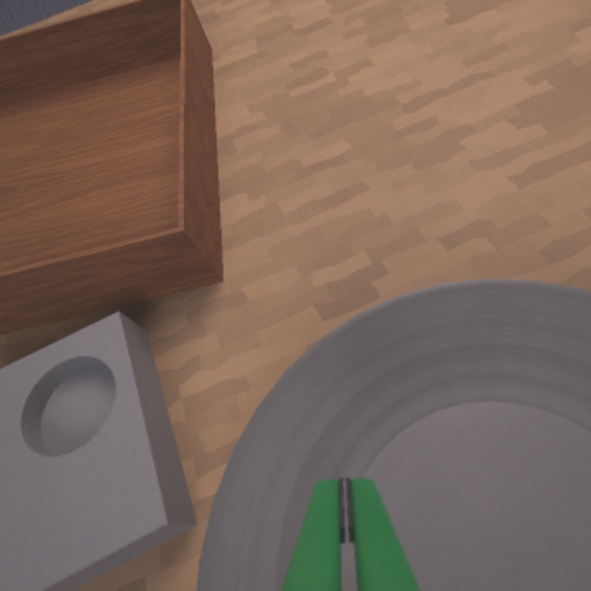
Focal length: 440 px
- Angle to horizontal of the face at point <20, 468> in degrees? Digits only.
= 0
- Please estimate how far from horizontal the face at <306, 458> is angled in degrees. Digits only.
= 31
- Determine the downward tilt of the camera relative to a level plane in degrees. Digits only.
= 58
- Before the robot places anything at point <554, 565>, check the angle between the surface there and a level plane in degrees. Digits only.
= 0
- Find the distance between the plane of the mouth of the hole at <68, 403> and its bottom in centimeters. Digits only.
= 1.0
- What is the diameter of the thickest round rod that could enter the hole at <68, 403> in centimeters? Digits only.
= 3.9
